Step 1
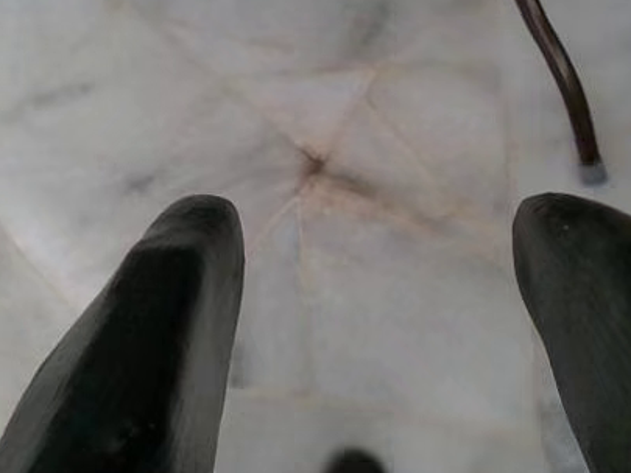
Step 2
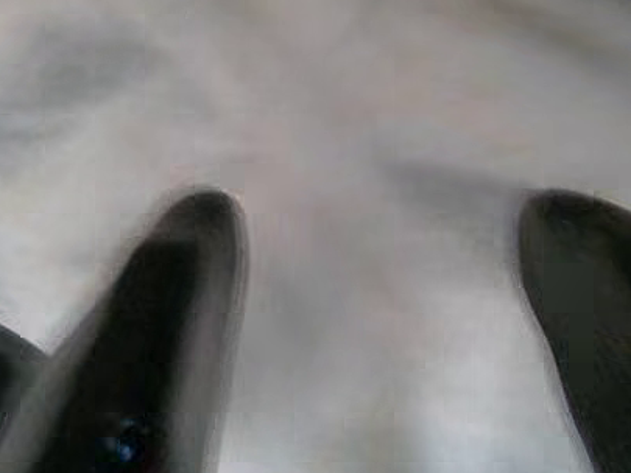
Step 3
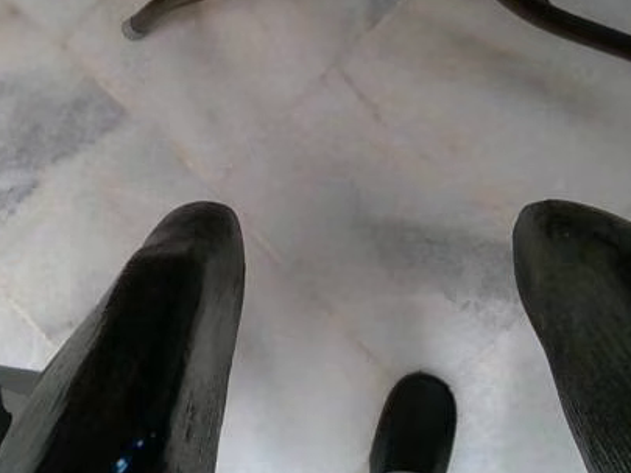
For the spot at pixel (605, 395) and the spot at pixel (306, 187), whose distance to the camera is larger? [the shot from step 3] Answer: the spot at pixel (306, 187)
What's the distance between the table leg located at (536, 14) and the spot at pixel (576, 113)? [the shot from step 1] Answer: 11.3 cm
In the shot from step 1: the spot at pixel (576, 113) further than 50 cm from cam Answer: yes
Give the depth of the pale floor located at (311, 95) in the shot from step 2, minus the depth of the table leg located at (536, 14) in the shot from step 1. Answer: 11.8 cm
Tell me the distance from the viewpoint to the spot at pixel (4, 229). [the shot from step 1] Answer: 78.5 cm
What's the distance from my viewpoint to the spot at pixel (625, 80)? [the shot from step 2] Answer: 78.1 cm
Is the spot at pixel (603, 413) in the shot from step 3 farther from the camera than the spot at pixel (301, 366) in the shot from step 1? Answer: no
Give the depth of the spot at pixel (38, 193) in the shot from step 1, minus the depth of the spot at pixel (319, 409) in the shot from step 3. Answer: 13.4 cm
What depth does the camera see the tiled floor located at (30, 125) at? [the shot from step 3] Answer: 76.0 cm
